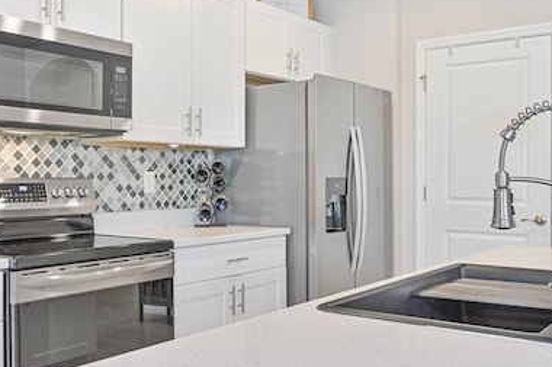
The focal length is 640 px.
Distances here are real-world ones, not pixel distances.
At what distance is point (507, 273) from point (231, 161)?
2187mm

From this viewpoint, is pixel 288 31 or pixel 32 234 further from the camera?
pixel 288 31

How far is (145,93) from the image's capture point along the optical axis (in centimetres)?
311

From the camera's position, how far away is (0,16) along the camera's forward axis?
2468 millimetres

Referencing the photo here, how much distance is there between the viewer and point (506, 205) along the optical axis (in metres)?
1.34

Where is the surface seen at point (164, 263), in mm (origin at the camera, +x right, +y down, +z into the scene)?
(-483, 348, 2778)

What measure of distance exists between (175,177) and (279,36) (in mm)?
1102

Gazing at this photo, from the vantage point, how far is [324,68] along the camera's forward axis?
4373 millimetres

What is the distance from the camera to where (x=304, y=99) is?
348cm

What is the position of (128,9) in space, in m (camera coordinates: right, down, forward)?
(-0.69, -0.82, 3.04)

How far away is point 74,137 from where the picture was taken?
2.99 m

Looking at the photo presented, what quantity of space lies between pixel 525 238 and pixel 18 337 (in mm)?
2844

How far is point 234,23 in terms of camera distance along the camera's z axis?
143 inches

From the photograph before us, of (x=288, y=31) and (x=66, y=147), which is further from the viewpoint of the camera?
(x=288, y=31)

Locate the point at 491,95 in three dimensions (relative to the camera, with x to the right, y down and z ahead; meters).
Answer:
(1.33, -0.54, 3.88)

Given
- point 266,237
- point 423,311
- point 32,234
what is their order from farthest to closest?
point 266,237 → point 32,234 → point 423,311

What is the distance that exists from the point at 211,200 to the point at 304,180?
26.7 inches

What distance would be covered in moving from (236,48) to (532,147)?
71.8 inches

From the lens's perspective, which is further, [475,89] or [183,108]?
[475,89]

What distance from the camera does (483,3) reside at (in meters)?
3.94

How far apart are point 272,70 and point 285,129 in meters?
0.52

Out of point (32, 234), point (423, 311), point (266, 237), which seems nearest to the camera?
point (423, 311)

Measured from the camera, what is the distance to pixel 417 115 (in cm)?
413
